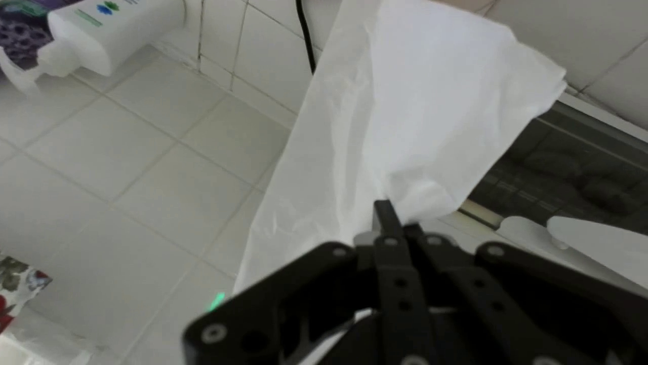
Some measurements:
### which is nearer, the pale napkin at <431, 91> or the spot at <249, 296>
the spot at <249, 296>

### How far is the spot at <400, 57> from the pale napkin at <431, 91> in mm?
about 20 mm

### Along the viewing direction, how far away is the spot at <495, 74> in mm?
about 150 mm

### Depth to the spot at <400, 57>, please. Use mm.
about 160 mm

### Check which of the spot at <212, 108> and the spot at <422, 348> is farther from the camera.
the spot at <212, 108>

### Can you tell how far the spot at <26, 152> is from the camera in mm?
about 413 mm

